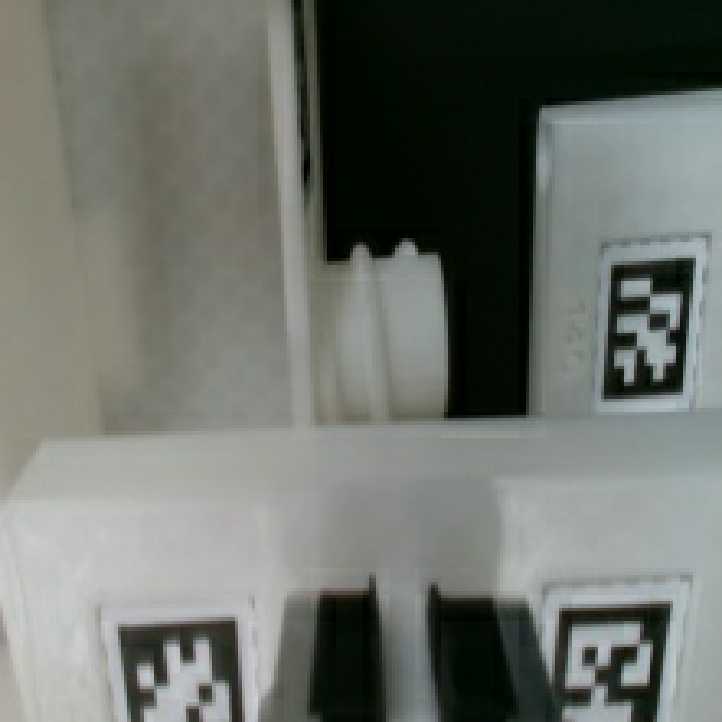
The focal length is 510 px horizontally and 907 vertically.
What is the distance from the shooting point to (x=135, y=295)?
5.23 inches

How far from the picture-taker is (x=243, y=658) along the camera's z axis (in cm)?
7.6

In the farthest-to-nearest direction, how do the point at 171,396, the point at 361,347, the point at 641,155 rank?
the point at 171,396, the point at 641,155, the point at 361,347

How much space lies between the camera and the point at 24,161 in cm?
11.2

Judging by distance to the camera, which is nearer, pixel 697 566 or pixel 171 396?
pixel 697 566

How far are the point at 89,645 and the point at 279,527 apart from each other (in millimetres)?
30

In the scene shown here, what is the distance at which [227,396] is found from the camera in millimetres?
139

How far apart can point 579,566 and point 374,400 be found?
0.039 m

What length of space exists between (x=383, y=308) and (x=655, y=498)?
48mm

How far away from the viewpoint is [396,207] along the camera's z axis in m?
0.129

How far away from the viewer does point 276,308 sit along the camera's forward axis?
134 millimetres

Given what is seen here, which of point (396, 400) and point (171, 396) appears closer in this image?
point (396, 400)

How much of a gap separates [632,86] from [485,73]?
0.117ft

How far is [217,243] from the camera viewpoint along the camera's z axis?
130 mm

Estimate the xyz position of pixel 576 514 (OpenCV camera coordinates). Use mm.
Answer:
(30, 12, 72)

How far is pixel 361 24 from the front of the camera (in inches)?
4.75

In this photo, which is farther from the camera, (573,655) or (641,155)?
(641,155)

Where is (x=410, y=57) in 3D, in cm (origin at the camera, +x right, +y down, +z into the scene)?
(1.2, -4.1, 12.2)

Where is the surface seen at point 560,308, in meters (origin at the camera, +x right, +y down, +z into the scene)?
(0.048, -0.007, 0.123)

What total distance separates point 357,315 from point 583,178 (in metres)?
0.059

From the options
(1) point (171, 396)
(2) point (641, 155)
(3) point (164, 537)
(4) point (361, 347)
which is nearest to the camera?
(3) point (164, 537)

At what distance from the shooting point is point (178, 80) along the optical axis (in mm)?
122
